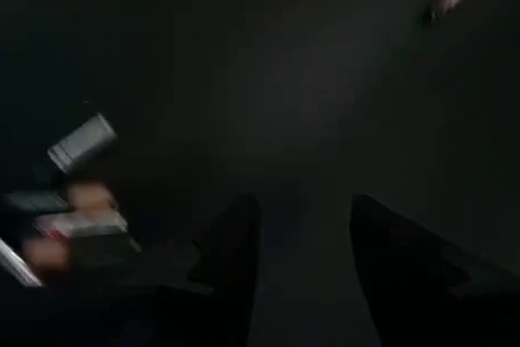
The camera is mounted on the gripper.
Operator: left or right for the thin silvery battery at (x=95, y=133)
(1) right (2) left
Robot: (2) left
